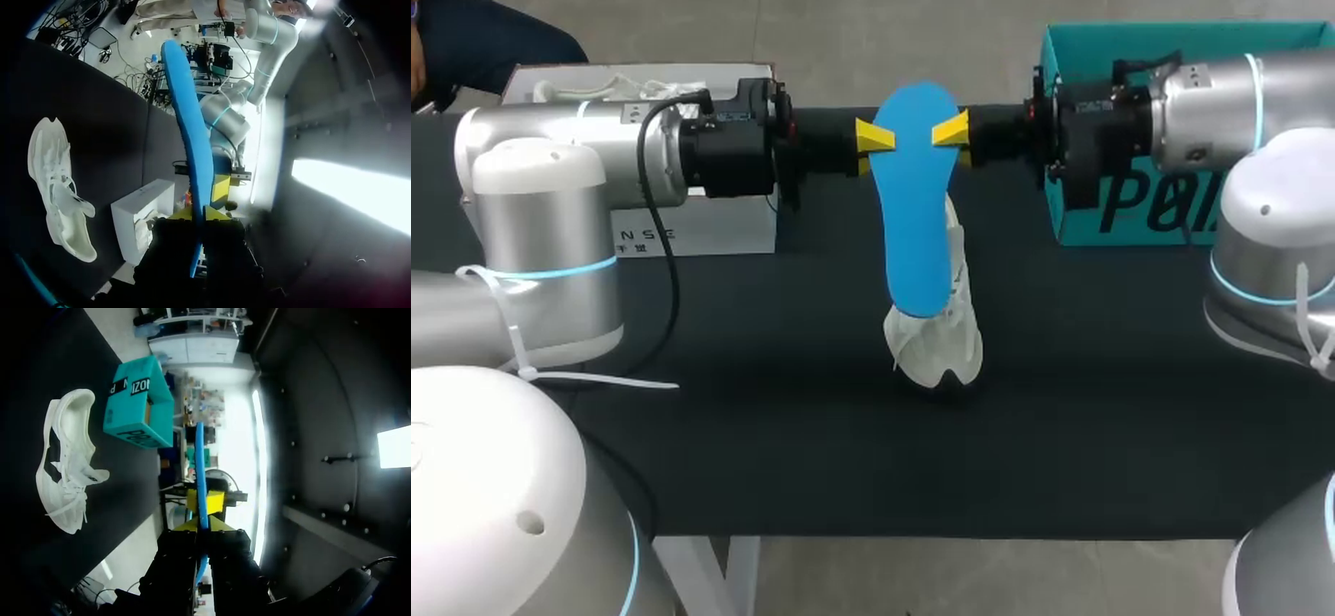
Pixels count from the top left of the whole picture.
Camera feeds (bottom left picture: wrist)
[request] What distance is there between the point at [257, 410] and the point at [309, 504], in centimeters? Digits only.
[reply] 248
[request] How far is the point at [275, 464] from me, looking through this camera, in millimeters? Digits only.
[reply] 2978
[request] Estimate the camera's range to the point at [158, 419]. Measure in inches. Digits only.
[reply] 28
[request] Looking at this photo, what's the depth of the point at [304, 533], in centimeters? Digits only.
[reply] 216
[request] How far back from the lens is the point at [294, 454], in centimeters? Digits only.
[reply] 274
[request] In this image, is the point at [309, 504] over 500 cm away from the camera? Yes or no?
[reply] No.
